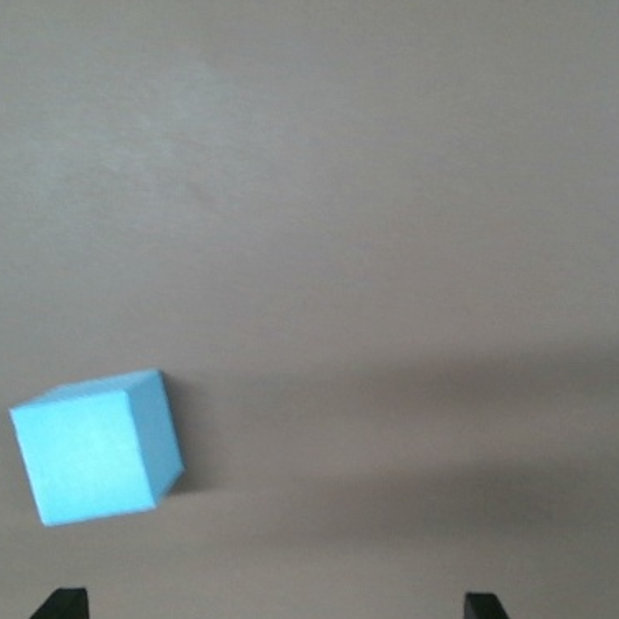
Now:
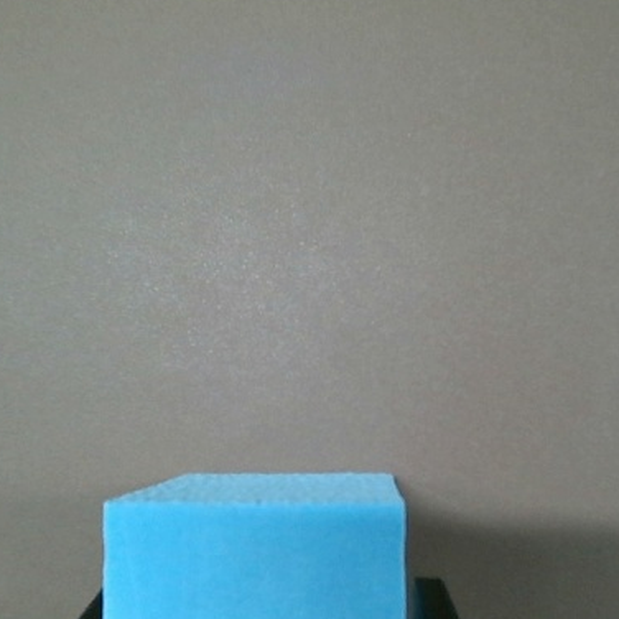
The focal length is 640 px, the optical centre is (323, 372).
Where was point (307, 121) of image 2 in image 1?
[72, 191]
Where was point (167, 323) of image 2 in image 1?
[27, 313]
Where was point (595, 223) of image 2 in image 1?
[232, 223]
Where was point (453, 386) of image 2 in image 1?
[177, 320]
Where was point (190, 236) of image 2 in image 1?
[27, 265]
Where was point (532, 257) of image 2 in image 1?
[203, 247]
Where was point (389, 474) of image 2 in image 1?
[155, 370]
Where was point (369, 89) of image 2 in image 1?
[101, 167]
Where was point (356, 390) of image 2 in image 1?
[130, 331]
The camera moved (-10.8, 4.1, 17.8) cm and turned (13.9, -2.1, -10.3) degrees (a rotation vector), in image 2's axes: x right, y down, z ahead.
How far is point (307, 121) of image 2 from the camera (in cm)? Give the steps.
Match in image 1: (72, 191)
Lens distortion: small
Without the rotation = (72, 191) rotated by (-13.9, 2.1, 10.3) degrees = (130, 314)
Parallax in y = 314 - 121 = 193 px
Pixels from centre = 314 - 372 = -58 px
Depth = (focal length × move down - pixels from centre × move ahead) / parallax = (640 × 4.1 - (-58) × 17.8) / 193 = (2624 - (-1032.4)) / 193 = 3656.4 / 193 = 18.9 cm
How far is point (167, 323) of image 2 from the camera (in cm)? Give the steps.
Match in image 1: (27, 313)
Lens distortion: small
Without the rotation = (27, 313) rotated by (-13.9, 2.1, 10.3) degrees = (57, 419)
Parallax in x = 57 - 167 = -110 px
Pixels from centre = 57 - 323 = -266 px
Depth = (focal length × move right - pixels from centre × move ahead) / parallax = (640 × (-10.8) - (-266) × 17.8) / (-110) = (-6912 - (-4734.8)) / (-110) = -2177.2 / (-110) = 19.8 cm
